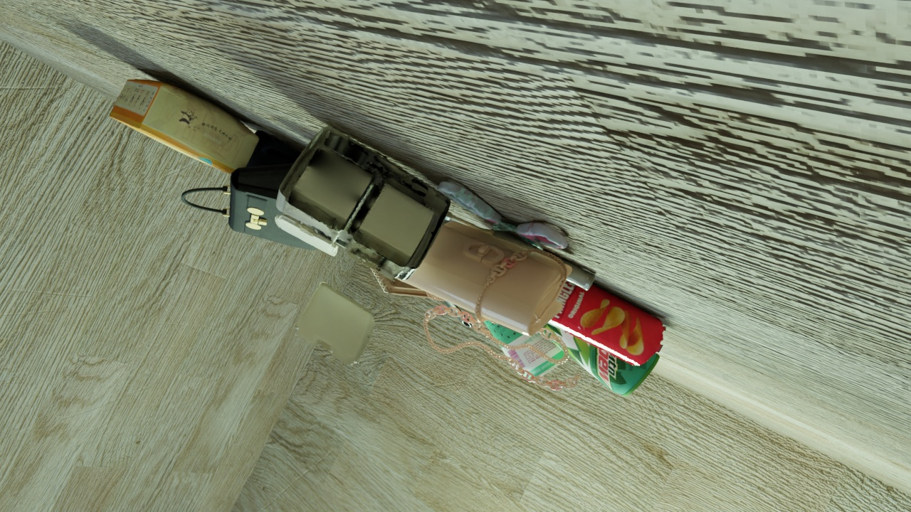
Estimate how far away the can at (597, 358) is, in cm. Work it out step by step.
Opposite edges: (551, 328), (659, 356)
Physical span ~ 15.1 cm
Span in the image = sqrt((659 - 551)**2 + (356 - 328)**2) = 112 px
Focal length ~ 650 px
Depth = focal length * physical span / span in the image = 650 * 15.1 / 112 = 87.6 cm
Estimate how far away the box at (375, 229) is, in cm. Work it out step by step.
Opposite edges: (407, 171), (300, 336)
Physical span ~ 18.2 cm
Span in the image = sqrt((407 - 300)**2 + (336 - 171)**2) = 197 px
Depth = focal length * physical span / span in the image = 650 * 18.2 / 197 = 60.1 cm
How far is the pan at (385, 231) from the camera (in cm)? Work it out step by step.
Opposite edges: (386, 158), (386, 292)
Physical span ~ 17.3 cm
Span in the image = 292 - 158 = 134 px
Depth = focal length * physical span / span in the image = 650 * 17.3 / 134 = 83.9 cm
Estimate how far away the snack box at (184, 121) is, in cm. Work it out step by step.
Opposite edges: (120, 91), (251, 156)
Physical span ~ 20.5 cm
Span in the image = sqrt((251 - 120)**2 + (156 - 91)**2) = 146 px
Depth = focal length * physical span / span in the image = 650 * 20.5 / 146 = 91.3 cm
